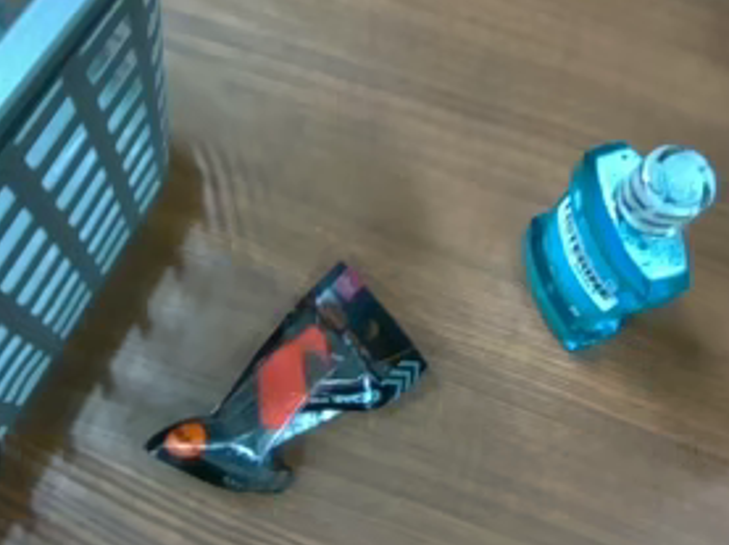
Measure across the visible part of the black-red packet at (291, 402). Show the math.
Real size ≈ 12.5 cm
Edge pixels: (208, 480), (387, 313)
Apparent size = √((387 - 208)² + (480 - 313)²) = 245 px
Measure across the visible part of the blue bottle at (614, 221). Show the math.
Real size ≈ 7.2 cm
Edge pixels: (580, 163), (662, 301)
Apparent size = √((662 - 580)² + (301 - 163)²) = 161 px
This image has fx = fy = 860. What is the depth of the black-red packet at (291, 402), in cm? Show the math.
Distance = focal length · real size / apparent size = 860 · 12.5 / 245 = 43.9 cm
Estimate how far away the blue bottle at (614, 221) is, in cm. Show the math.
Distance = focal length · real size / apparent size = 860 · 7.2 / 161 = 38.5 cm
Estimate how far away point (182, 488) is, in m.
0.440
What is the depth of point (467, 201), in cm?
52.1
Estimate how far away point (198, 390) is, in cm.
46.1
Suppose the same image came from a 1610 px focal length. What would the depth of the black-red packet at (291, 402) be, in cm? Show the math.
Distance = focal length · real size / apparent size = 1610 · 12.5 / 245 = 82.1 cm
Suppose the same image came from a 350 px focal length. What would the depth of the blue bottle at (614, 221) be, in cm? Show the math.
Distance = focal length · real size / apparent size = 350 · 7.2 / 161 = 15.7 cm
